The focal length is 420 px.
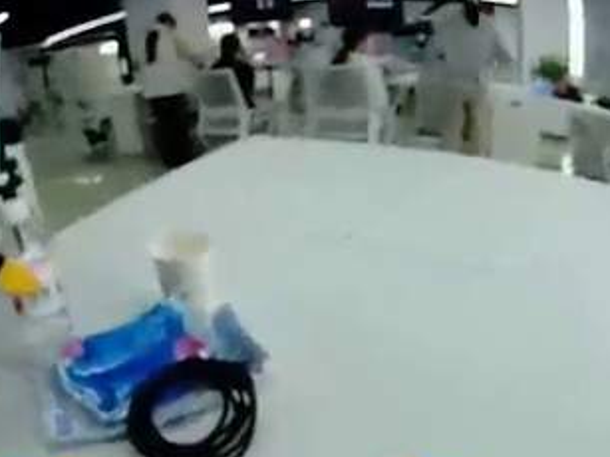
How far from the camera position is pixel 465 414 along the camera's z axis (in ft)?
1.06

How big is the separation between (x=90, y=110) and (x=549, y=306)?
4633 millimetres

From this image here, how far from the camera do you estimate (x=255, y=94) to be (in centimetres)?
318.5

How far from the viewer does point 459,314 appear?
452mm

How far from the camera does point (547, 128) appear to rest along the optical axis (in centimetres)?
284.8

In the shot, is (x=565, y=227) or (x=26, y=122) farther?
(x=26, y=122)

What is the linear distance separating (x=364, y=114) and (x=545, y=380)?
2.54 m

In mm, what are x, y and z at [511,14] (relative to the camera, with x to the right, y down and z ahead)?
(2883, -2879, 4649)

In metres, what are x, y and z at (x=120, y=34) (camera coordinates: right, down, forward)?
(-2.337, -2.682, 4.825)

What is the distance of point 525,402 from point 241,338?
0.913ft

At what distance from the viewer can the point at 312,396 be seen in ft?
1.14

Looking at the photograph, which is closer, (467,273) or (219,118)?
(467,273)

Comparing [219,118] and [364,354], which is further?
[219,118]

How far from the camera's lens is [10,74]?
417.4 cm

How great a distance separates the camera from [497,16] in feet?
15.49

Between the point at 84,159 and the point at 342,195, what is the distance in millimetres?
4222

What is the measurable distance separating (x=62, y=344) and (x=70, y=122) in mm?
5169

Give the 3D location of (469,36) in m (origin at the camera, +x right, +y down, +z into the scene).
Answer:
(1.132, -1.271, 2.439)

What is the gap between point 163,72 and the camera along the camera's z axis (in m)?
3.01

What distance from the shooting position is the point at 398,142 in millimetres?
3168

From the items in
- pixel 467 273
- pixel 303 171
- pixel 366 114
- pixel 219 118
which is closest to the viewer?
pixel 467 273

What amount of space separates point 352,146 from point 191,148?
2474 millimetres

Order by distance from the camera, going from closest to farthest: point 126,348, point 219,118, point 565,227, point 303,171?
point 126,348 < point 565,227 < point 303,171 < point 219,118
